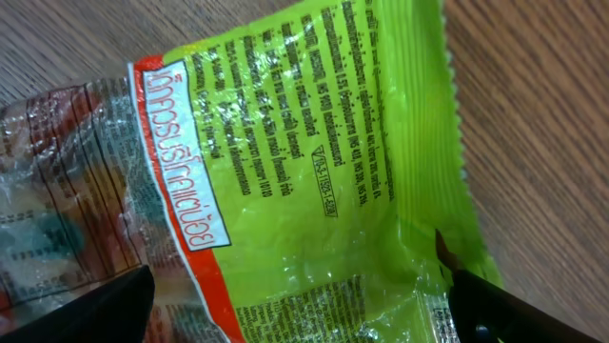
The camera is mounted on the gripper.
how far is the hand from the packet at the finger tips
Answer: About 3.9 cm straight-line.
